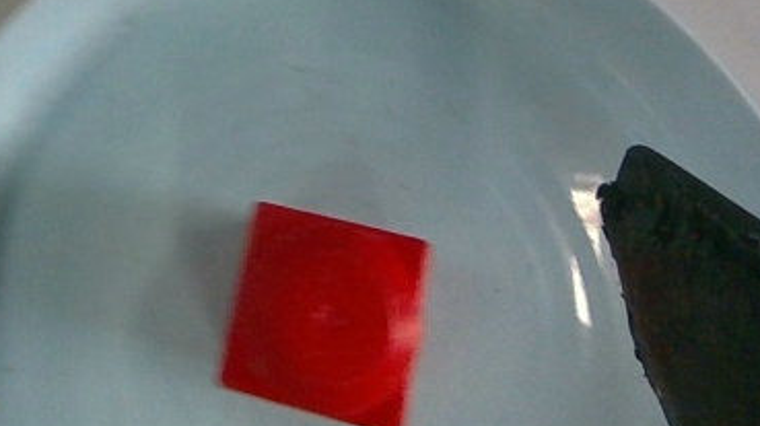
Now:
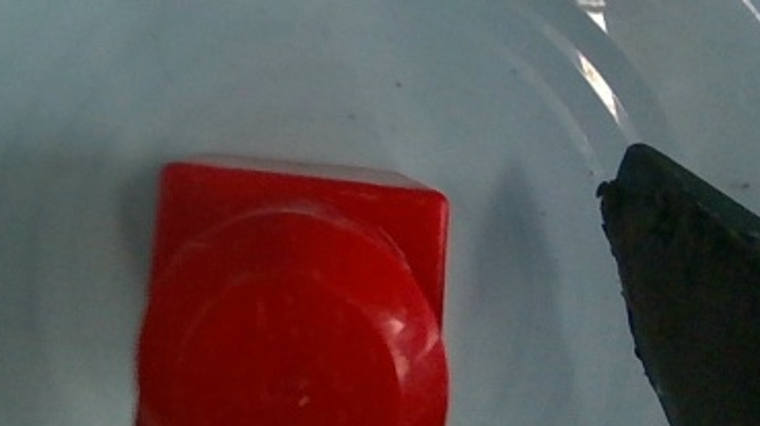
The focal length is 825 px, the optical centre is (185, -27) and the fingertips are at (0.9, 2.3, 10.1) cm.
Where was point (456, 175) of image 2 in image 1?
[438, 252]
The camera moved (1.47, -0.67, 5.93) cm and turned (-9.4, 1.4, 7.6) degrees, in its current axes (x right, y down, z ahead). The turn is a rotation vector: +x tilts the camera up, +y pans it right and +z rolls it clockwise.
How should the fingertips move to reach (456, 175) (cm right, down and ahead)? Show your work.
Same point in image 1: (438, 252)
Lens distortion: small
With the camera's turn undone = (438, 252) rotated by (9.4, -1.4, -7.6) degrees = (432, 74)
Disparity in y = 74 - 175 = -101 px
Pixels from centre = 74 - (-27) = 101 px
Depth = (focal length × move down - pixels from centre × move ahead) / disparity = (825 × (-0.67) - 101 × 5.93) / (-101) = (-552.75 - 598.93) / (-101) = -1151.68 / (-101) = 11.4 cm
Right of the camera = (x - centre x) × depth / focal length = (456 - 185) × 11.4 / 825 = 3.7 cm
Down from the camera = (y - centre y) × depth / focal length = (175 - (-27)) × 11.4 / 825 = 2.8 cm
From the fingertips = (right, down, depth) - fingertips = (3.7, 2.8, 11.4) - (0.9, 2.3, 10.1) = (2.8, 0.5, 1.3) cm
Between the fingers? maybe
